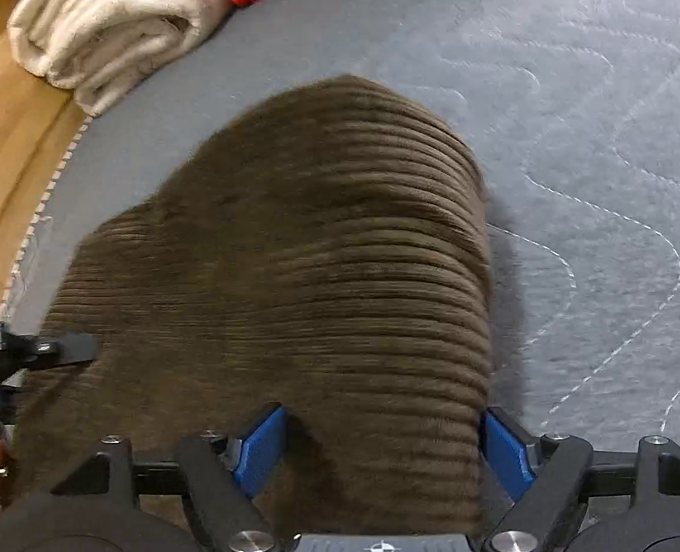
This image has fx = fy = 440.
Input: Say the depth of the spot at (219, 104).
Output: Looks like 51.1cm.
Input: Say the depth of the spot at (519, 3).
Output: Looks like 29.3cm.
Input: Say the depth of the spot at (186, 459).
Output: Looks like 8.3cm.
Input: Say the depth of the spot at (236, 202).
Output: Looks like 18.2cm.
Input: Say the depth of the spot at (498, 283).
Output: Looks like 19.8cm.
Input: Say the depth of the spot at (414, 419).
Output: Looks like 11.7cm.
